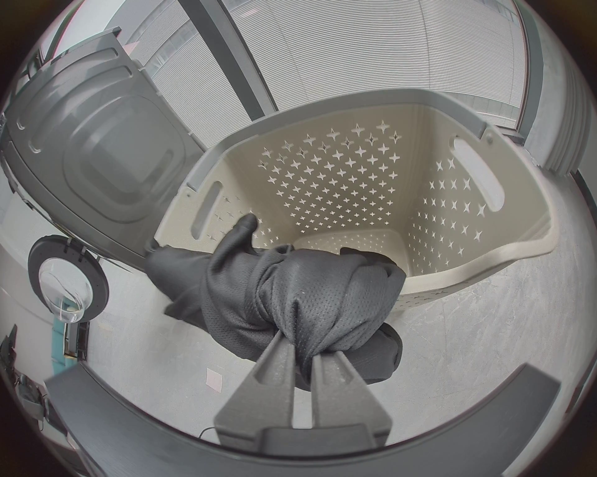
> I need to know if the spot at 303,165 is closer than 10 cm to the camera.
No
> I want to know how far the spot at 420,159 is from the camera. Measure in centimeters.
That's 20.5 cm.
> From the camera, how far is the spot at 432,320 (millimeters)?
Roughly 268 mm.
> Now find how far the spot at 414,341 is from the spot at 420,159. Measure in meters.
Somewhere around 0.358 m.
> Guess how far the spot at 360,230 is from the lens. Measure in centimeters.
It's roughly 42.2 cm from the lens.
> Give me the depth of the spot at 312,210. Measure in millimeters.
I'd estimate 387 mm.
